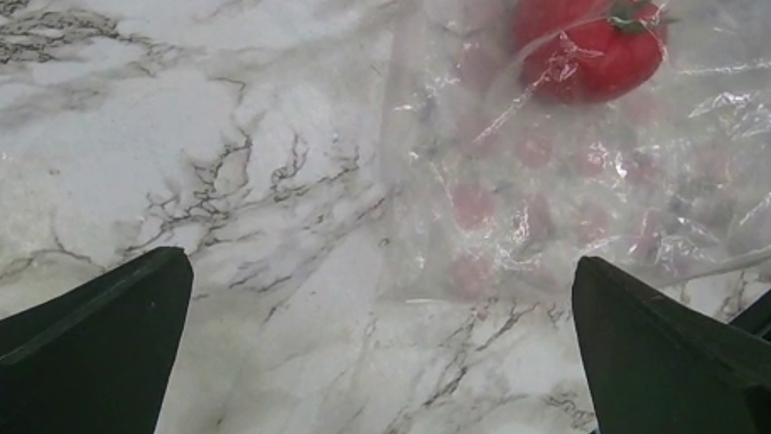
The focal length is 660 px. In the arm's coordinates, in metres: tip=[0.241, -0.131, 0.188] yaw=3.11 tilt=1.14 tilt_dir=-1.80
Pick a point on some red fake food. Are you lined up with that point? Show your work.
Red fake food: at (587, 14)
Going straight down, the gripper lands at: (238, 308)
Error right in the picture ≈ 0.156 m
Error up in the picture ≈ 0.149 m
Picture right, in the arm's axes = (cos(yaw), sin(yaw)) = (cos(3.11), sin(3.11)) = (-1.000, 0.032)
Picture up, in the arm's axes = (-sin(yaw), cos(yaw)) = (-0.032, -1.000)
Move = error right × picture right + error up × picture up = 0.156 × (-1.000, 0.032) + 0.149 × (-0.032, -1.000) = (-0.161, -0.144) m
New position = tip + move = (0.241, -0.131) + (-0.161, -0.144) = (0.080, -0.275) m
Length of the move = √((-0.161)² + (-0.144)²) = 0.216 m
Lined up (within 0.02 m)? 0.216 ≥ 0.02, so no
